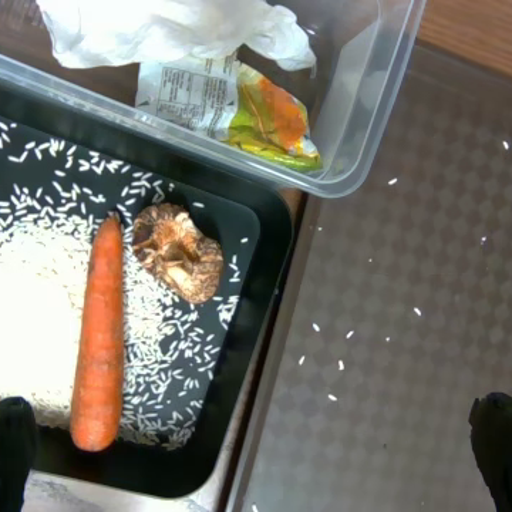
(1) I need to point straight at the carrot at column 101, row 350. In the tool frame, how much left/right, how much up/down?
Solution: Left 87 millimetres; down 91 millimetres
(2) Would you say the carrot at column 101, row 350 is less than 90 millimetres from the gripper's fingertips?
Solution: No
